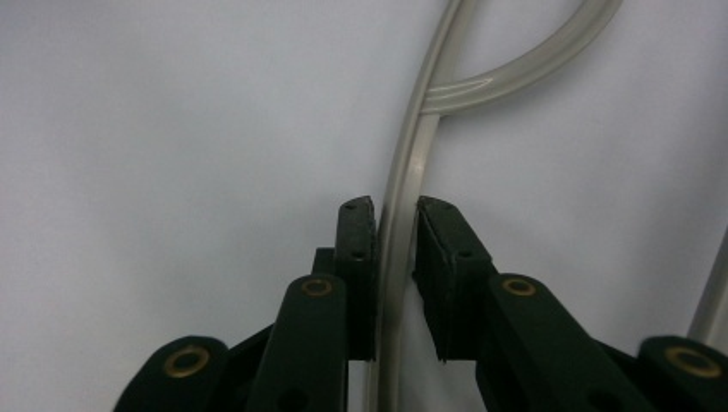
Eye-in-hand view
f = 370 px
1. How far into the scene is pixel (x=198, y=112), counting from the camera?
Around 0.122 metres.
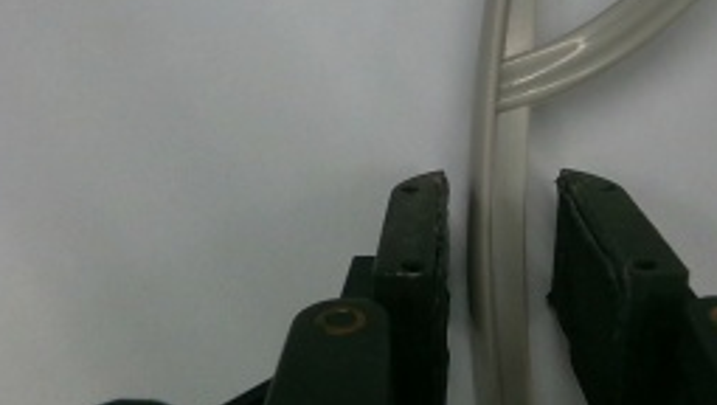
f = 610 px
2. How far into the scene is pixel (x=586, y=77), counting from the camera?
Around 0.089 metres.
